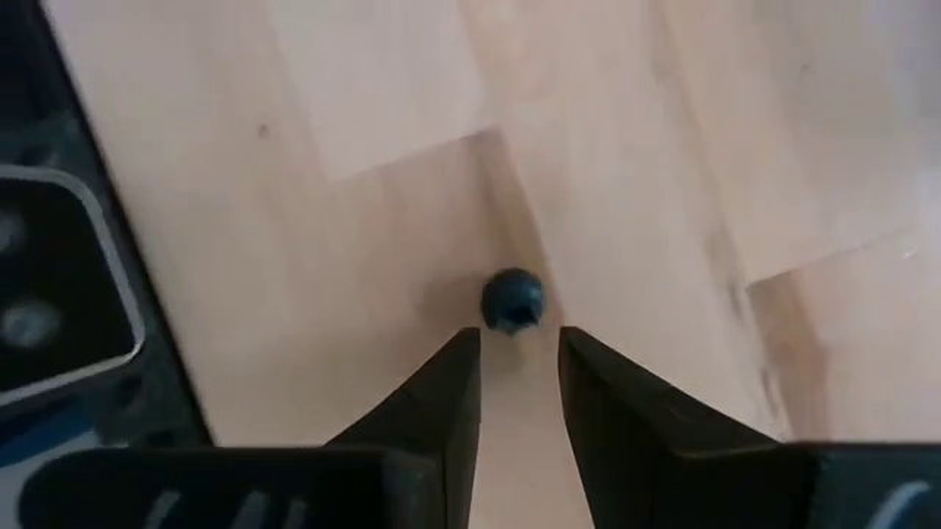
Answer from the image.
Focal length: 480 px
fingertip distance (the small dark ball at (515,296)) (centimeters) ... 1.2
